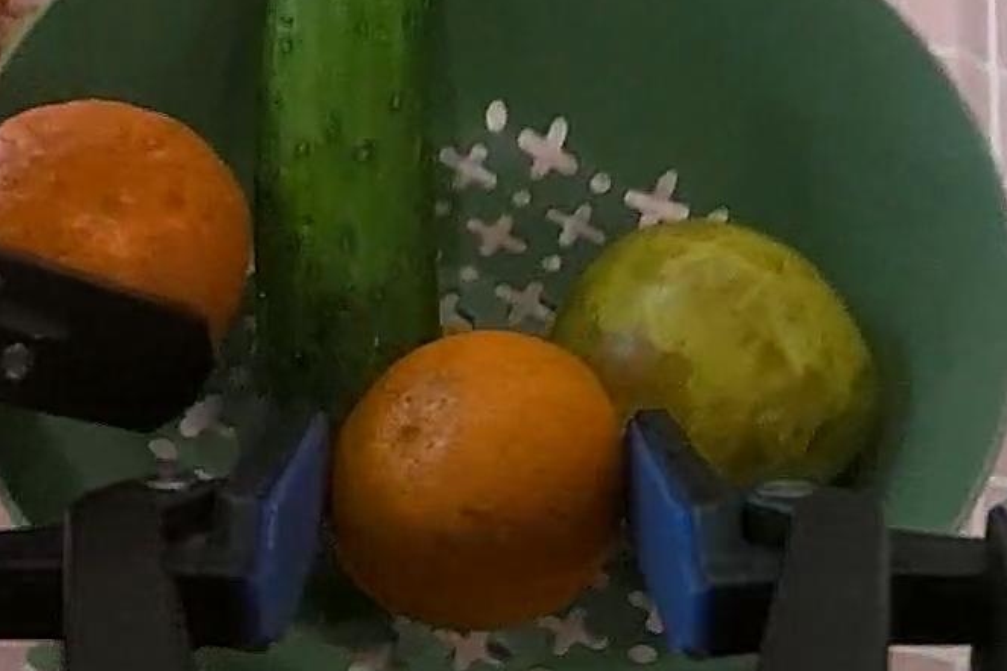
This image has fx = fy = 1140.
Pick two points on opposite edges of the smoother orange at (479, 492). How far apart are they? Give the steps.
Physical size ≈ 3.8 cm
Opposite edges: (479, 331), (479, 630)
Apparent size = 630 - 331 = 299 px
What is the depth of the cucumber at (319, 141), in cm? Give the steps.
Physical size ≈ 3.5 cm
Opposite edges: (257, 143), (433, 140)
Apparent size = sqrt((433 - 257)^2 + (143 - 140)^2) = 176 px
Depth = focal length * physical size / apparent size = 1140 * 3.5 / 176 = 22.7 cm
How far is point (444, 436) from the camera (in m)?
0.133
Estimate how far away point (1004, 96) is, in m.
0.322
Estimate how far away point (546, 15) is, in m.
0.276
